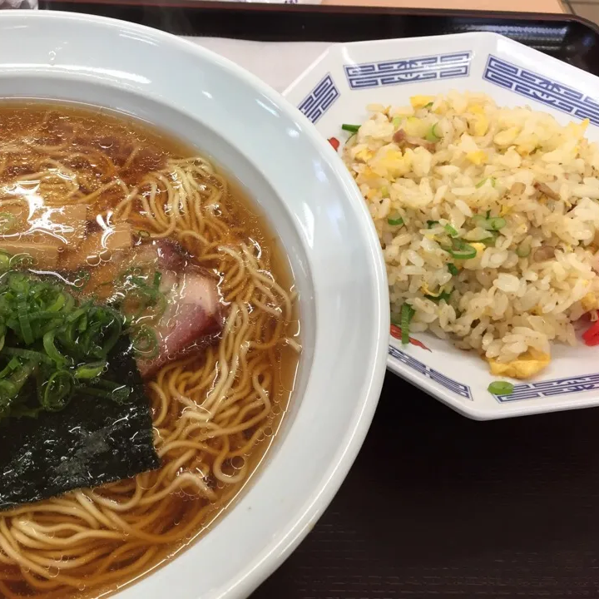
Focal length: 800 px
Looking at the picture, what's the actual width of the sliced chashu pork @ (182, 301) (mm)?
42 millimeters.
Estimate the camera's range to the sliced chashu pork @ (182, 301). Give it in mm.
267 millimeters.
